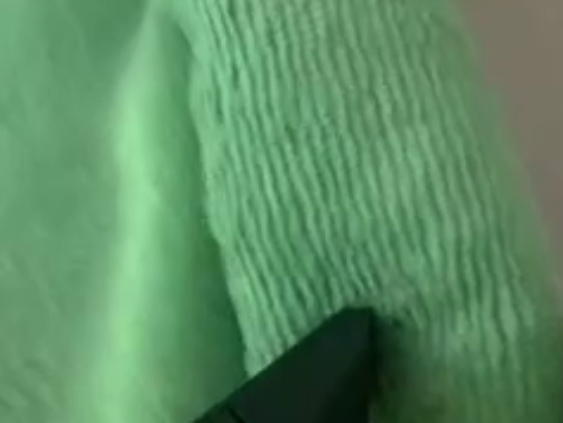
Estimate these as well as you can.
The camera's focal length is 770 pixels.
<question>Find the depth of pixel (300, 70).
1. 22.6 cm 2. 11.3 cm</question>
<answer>2. 11.3 cm</answer>
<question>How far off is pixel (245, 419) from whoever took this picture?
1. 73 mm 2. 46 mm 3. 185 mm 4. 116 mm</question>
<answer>1. 73 mm</answer>
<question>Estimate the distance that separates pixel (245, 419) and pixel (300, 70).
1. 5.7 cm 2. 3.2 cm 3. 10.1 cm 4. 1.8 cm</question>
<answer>1. 5.7 cm</answer>
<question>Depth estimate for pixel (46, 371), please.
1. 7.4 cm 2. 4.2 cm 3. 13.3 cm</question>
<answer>3. 13.3 cm</answer>
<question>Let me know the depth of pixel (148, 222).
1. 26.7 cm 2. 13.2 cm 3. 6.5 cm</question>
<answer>2. 13.2 cm</answer>
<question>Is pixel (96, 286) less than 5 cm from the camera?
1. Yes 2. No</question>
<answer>2. No</answer>
